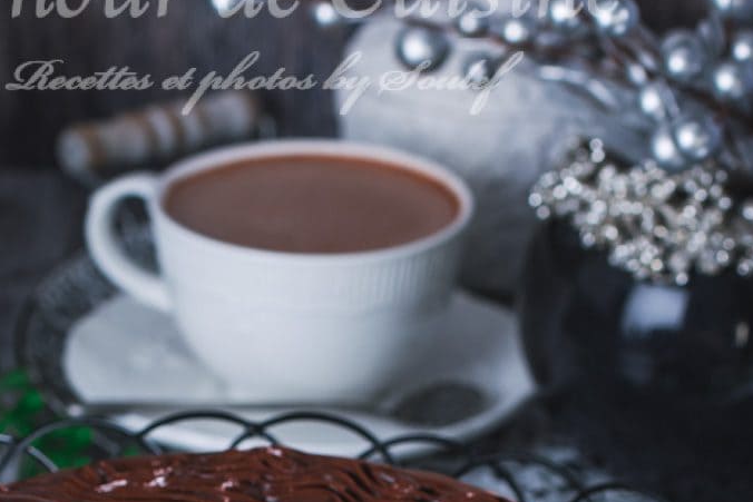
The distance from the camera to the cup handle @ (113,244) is 92.5 cm.
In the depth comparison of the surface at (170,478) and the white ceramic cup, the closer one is the surface at (170,478).
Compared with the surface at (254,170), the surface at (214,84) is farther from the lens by 16.2 cm.
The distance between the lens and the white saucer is 91.9 cm.
